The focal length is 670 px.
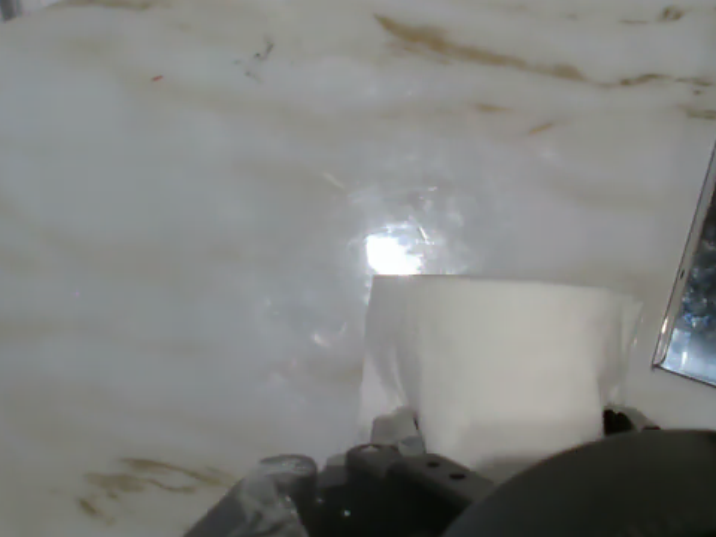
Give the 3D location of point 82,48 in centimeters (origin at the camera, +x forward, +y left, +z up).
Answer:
(32.6, 13.0, 10.4)

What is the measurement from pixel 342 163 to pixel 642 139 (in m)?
0.131

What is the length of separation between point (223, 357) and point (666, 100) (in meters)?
0.222

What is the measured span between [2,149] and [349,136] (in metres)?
0.163

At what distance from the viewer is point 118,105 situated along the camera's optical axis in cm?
31.9

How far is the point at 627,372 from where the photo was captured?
0.275 meters

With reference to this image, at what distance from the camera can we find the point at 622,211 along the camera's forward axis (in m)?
0.285

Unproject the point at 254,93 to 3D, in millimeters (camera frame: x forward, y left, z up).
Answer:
(312, 47, 80)

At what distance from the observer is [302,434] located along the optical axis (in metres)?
0.286

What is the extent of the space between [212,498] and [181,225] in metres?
0.119

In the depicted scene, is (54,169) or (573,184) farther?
(54,169)

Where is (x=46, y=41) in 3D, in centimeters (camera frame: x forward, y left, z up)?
(32.9, 14.7, 10.8)

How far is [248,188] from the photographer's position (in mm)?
306

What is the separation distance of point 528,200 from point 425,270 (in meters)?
0.054

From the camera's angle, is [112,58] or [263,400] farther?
[112,58]

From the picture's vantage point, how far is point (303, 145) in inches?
12.04

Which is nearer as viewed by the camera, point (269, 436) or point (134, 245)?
point (269, 436)

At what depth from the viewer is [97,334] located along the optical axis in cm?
30.3

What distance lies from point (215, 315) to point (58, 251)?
0.258 feet

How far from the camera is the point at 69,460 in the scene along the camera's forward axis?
29.5cm

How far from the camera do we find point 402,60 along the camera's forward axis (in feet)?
1.006
